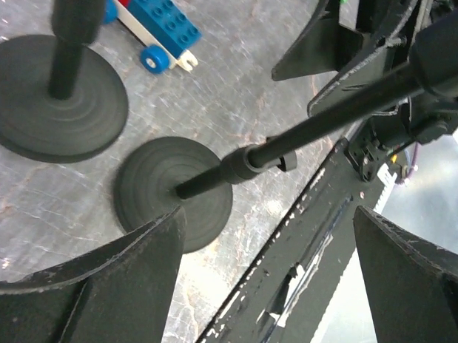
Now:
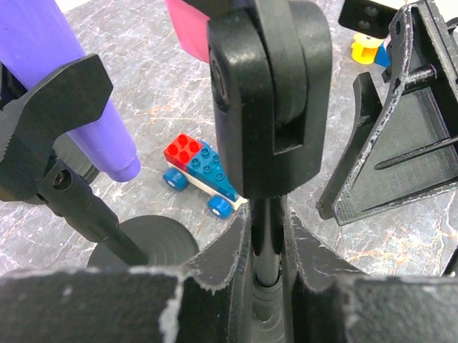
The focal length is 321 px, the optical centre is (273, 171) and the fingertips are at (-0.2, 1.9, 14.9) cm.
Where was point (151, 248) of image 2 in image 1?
[81, 77]
